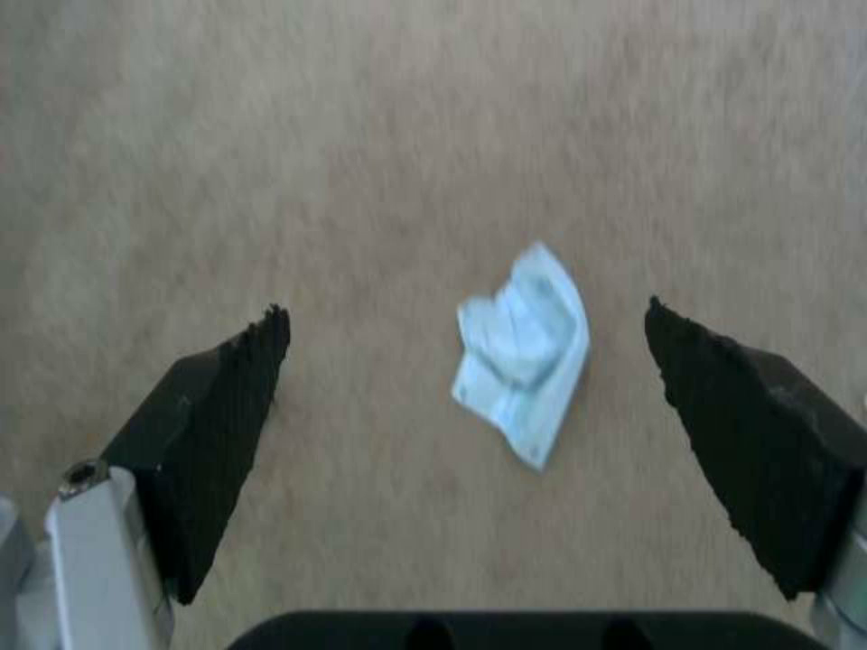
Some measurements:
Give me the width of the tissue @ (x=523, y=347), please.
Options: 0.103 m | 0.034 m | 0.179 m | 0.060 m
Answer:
0.103 m
